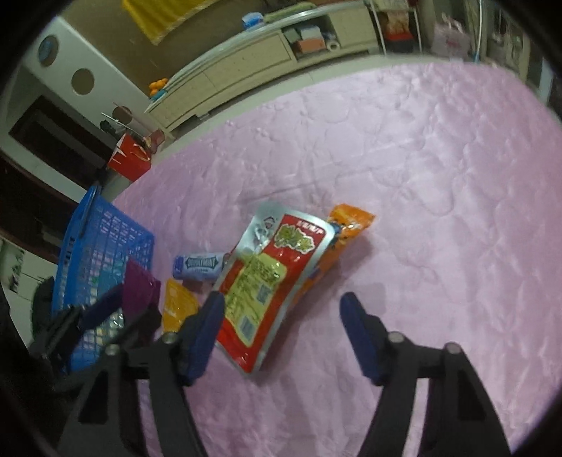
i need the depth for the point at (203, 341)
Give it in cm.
It's about 8.1 centimetres away.
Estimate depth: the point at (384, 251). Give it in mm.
Close to 151 millimetres.
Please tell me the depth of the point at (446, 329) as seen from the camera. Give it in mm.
The depth is 108 millimetres.
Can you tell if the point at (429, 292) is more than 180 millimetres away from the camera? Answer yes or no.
no
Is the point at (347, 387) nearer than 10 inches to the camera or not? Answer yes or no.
yes
